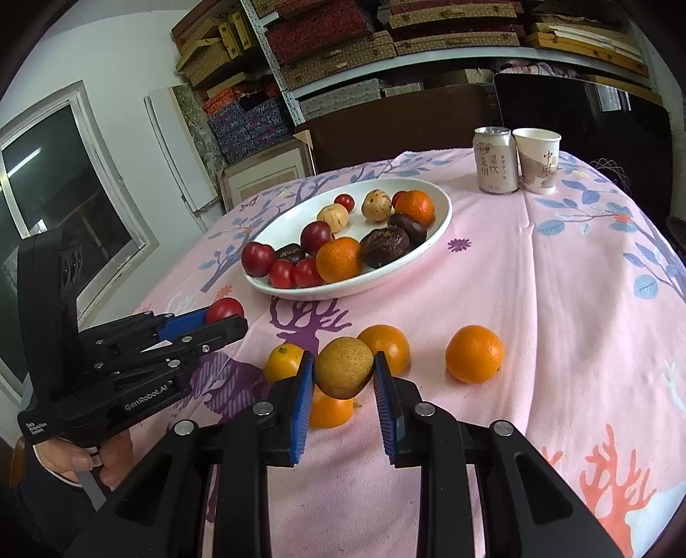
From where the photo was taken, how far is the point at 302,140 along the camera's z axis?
3.531 feet

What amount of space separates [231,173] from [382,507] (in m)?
1.599

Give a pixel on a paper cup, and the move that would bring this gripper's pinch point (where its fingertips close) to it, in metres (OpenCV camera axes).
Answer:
(538, 161), offset (0.251, -0.207, 0.113)

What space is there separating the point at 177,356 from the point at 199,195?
1544mm

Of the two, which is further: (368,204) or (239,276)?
(239,276)

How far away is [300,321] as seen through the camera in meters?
0.247

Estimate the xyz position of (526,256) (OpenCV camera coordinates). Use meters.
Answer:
(0.173, -0.035, 0.208)

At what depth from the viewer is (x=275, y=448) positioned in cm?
6.1

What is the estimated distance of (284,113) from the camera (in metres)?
1.120

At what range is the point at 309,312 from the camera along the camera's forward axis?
25.1 centimetres

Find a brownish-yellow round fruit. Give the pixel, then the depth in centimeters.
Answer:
(344, 372), 10.6 centimeters

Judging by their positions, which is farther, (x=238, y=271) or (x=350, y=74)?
(x=350, y=74)

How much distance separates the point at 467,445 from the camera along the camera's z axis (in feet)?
0.201

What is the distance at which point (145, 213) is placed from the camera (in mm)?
1041

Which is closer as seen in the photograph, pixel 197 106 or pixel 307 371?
pixel 307 371

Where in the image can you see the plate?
[442,215]

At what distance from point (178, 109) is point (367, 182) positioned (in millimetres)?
1489

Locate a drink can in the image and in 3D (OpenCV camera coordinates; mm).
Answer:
(494, 160), at (198, -175, 277)

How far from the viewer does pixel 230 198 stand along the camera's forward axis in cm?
139.1

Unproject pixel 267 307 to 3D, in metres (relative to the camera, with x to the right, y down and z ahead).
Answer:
(-0.084, 0.016, 0.277)

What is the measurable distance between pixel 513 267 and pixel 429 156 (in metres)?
0.387
